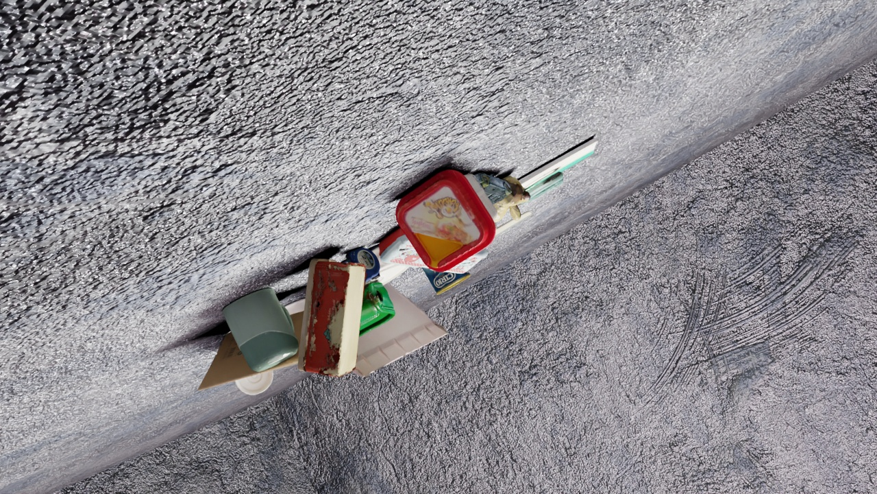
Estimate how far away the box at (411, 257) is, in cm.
108.5
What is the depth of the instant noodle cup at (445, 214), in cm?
87.2
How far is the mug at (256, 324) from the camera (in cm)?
97.1
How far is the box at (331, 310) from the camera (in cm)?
94.0
